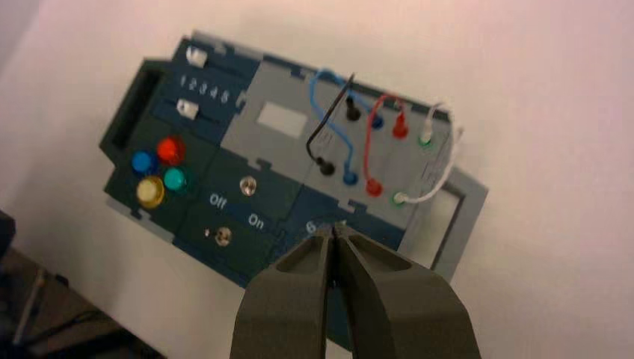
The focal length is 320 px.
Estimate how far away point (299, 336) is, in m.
0.069
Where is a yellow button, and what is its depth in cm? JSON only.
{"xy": [150, 190], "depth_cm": 32.4}
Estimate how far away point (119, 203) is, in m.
0.341
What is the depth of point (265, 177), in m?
0.303
